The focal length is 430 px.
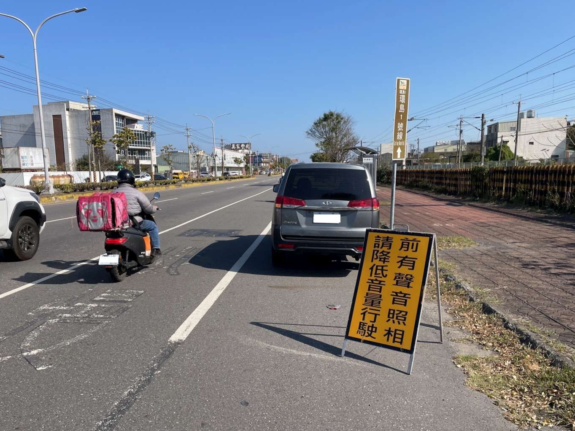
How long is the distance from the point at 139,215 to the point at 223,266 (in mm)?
1652

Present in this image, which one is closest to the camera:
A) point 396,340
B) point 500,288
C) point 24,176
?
point 396,340

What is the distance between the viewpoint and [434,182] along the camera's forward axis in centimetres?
2903

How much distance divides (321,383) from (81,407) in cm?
179

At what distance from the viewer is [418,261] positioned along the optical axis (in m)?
3.97

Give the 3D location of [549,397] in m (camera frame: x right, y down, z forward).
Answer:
(1.95, 1.35, 3.26)

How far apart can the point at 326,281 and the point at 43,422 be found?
4.34 meters

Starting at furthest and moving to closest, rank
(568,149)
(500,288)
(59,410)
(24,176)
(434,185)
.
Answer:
(568,149) → (24,176) → (434,185) → (500,288) → (59,410)

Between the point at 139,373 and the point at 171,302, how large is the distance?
1.88 metres

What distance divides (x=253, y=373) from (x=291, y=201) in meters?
3.44

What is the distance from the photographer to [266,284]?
6.34 m

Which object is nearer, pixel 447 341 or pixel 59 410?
pixel 59 410

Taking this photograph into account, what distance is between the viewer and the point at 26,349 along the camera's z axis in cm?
402

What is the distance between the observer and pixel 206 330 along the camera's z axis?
4.52 m

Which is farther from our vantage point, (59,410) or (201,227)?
(201,227)

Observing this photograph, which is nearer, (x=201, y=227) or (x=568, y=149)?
(x=201, y=227)

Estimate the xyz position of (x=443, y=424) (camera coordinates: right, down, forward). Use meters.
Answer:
(1.05, 1.41, 2.93)

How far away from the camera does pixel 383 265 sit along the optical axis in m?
4.16

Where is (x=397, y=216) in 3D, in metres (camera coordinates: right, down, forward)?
(3.69, 0.05, 14.59)

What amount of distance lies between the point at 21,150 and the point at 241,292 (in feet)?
160

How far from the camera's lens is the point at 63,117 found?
78.9 meters

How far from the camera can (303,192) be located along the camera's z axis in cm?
672

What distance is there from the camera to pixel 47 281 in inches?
253
